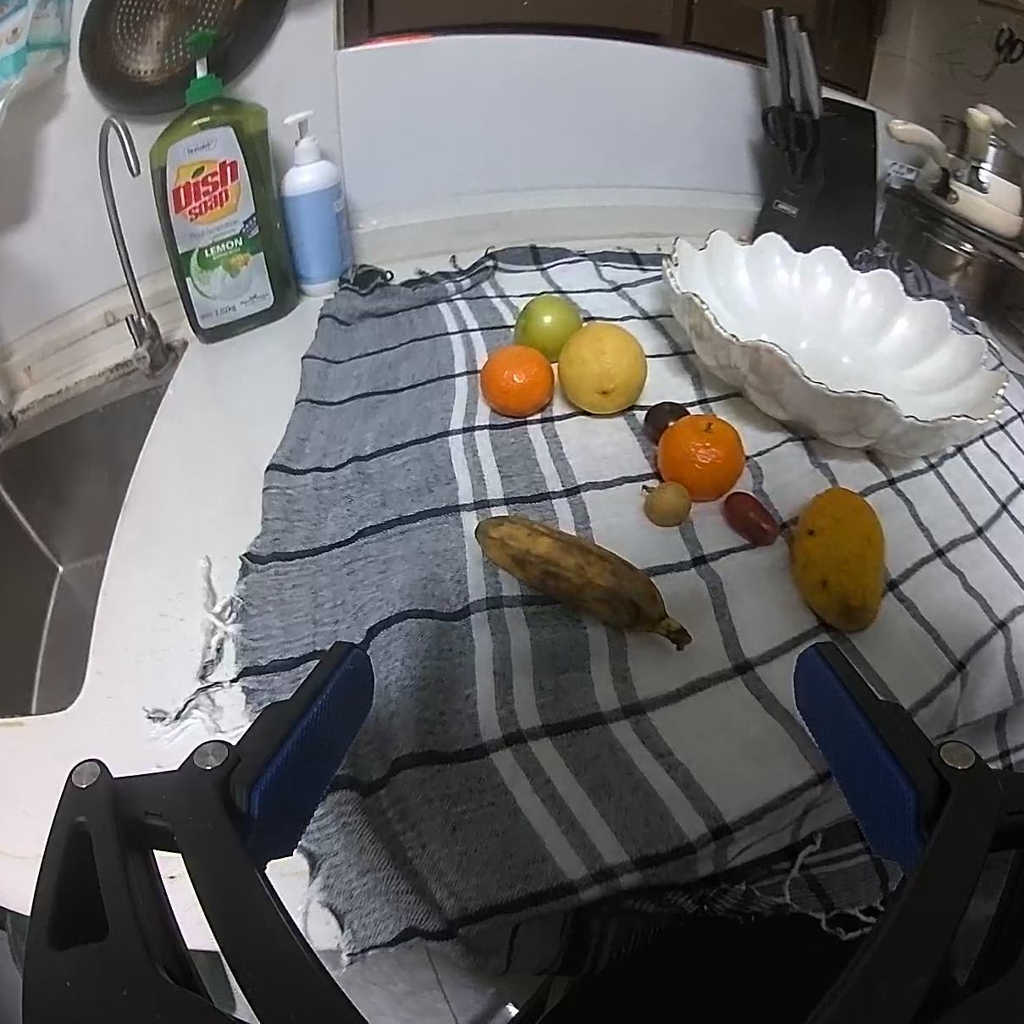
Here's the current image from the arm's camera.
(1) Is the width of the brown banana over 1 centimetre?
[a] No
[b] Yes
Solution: b
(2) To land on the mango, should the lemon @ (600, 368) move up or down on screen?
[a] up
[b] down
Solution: b
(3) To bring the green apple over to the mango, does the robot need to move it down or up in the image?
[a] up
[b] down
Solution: b
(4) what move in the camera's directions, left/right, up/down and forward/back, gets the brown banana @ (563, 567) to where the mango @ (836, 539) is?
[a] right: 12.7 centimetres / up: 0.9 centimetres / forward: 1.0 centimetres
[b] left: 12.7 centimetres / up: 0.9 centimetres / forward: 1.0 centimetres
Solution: a
